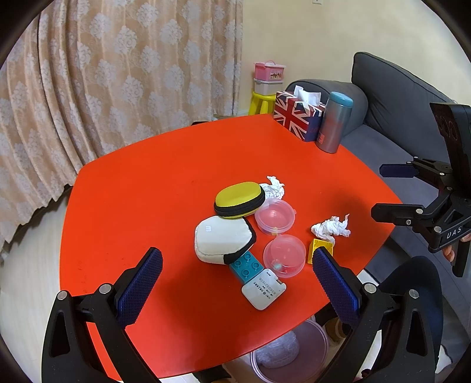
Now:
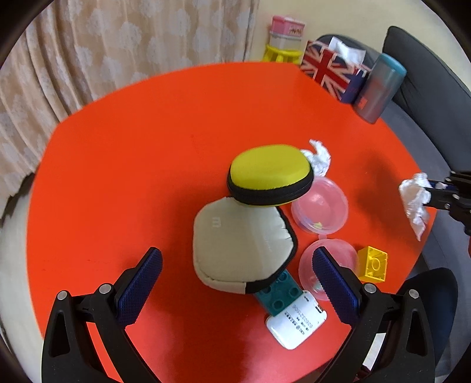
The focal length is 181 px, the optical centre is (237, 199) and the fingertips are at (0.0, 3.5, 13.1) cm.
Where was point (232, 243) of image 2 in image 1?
[217, 237]
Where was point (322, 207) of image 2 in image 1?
[278, 218]
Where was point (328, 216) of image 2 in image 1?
[281, 223]
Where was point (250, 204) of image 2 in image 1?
[226, 216]
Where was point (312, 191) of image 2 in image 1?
[270, 208]
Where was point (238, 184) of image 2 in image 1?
[217, 205]
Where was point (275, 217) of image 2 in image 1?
[243, 223]
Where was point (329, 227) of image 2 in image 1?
[282, 229]
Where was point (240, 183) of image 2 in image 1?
[219, 204]
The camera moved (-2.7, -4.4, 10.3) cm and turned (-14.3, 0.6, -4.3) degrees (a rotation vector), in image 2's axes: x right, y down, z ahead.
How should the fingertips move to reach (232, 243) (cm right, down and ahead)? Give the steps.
In image 1: (217, 237)
Lens distortion: small
Without the rotation = (217, 237) rotated by (14.3, -0.6, 4.3) degrees = (214, 190)
Shift in y = 190 - 243 = -53 px
Pixels from centre = 190 - 199 = -9 px
Depth = (focal length · move down - pixels from centre · move ahead) / shift = (181 · (-4.4) - (-9) · 10.3) / (-53) = (-796.4 - (-92.7)) / (-53) = -703.7 / (-53) = 13.3 cm
Right of the camera = (x - centre x) · depth / focal length = (232 - 237) · 13.3 / 181 = -0.4 cm
Down from the camera = (y - centre y) · depth / focal length = (243 - 199) · 13.3 / 181 = 3.2 cm
Offset = (right, down, depth) - fingertips = (-0.4, 3.2, 13.3) - (0.0, 3.5, 13.1) = (-0.4, -0.3, 0.2) cm
Between the fingers? yes
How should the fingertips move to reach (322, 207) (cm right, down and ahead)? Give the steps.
In image 1: (278, 218)
Lens distortion: too large to triangulate
Estimated depth ≈ 16.8 cm
Right of the camera ≈ 8.6 cm
Down from the camera ≈ 0.8 cm
Offset = (right, down, depth) - fingertips = (8.6, 0.8, 16.8) - (0.0, 3.5, 13.1) = (8.6, -2.7, 3.7) cm
Between the fingers? no
